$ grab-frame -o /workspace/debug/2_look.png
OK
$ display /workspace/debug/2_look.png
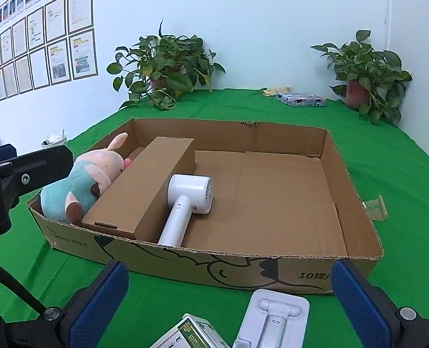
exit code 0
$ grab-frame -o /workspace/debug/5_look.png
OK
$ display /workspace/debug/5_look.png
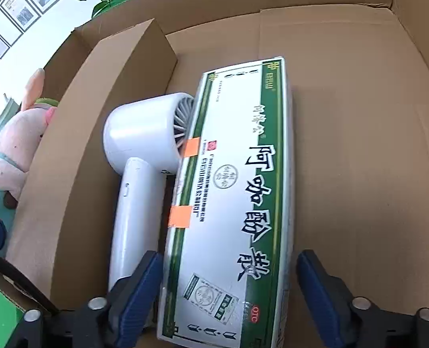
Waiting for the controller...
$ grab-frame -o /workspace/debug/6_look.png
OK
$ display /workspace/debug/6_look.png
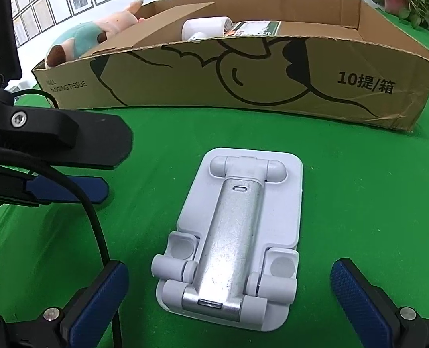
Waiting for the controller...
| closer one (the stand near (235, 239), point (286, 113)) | The stand near (235, 239). |
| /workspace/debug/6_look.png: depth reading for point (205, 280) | 10.7 cm. |
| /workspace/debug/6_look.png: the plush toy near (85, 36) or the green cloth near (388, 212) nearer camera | The green cloth. |
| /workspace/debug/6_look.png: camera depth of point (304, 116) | 20.3 cm. |
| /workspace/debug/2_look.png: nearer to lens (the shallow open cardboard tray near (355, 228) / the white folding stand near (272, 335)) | The white folding stand. |
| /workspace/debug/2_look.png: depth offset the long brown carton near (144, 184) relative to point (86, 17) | -82.5 cm. |
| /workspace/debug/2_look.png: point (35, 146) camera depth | 175.5 cm. |
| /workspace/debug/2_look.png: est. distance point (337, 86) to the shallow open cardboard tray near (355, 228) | 105.9 cm. |
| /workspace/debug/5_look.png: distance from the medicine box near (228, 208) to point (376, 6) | 30.3 cm. |
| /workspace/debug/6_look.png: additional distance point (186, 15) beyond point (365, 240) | 16.7 cm. |
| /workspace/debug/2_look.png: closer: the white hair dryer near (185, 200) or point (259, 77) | The white hair dryer near (185, 200). |
